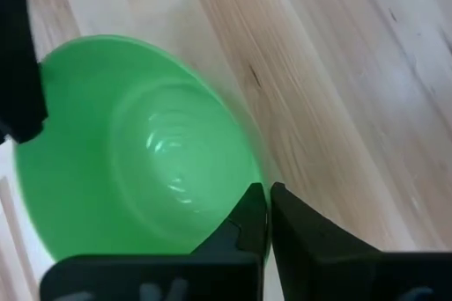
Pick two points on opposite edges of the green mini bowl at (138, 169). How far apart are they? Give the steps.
Real size ≈ 11.0 cm
Edges: (16, 150), (247, 139)
Size in the image = √((247 - 16)² + (150 - 139)²) = 231 px
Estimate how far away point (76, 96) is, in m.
0.140
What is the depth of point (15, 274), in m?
0.225
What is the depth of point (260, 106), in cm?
15.3
